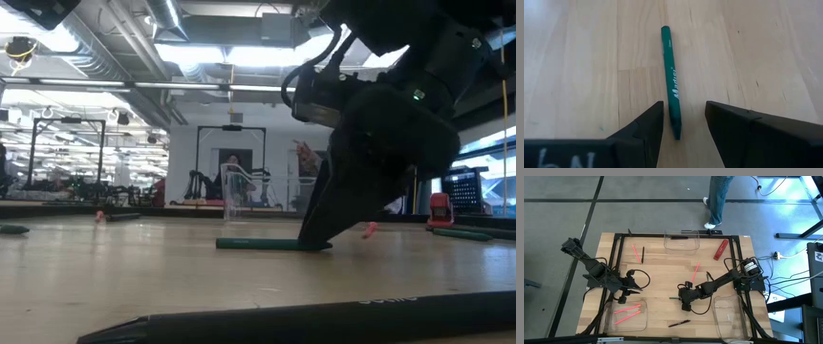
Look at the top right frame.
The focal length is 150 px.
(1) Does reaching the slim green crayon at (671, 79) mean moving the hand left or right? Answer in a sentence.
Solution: Measured against the claw, the slim green crayon at (671, 79) lies left.
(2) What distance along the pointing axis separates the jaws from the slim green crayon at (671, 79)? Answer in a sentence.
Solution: The approach depth from the fingertips to the slim green crayon at (671, 79) is about 1.0 cm.
